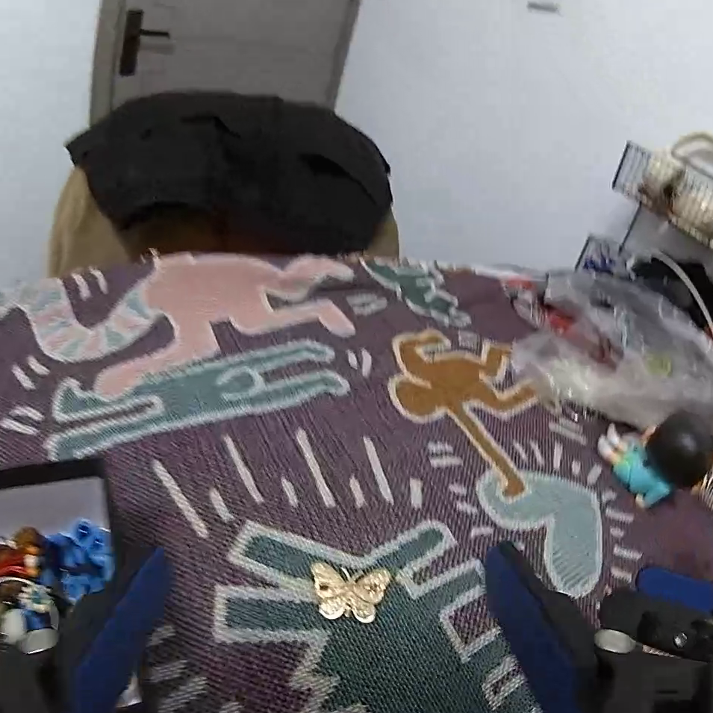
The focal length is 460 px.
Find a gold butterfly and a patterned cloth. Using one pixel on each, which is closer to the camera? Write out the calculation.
Gold butterfly: at (352, 592), depth ≈ 22.9 cm
Patterned cloth: at (290, 424), depth ≈ 31.4 cm
Compare the depths: 22.9 < 31.4
Closer to the camera: gold butterfly
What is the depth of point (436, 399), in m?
0.365
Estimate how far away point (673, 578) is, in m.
0.195
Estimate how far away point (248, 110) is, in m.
0.558
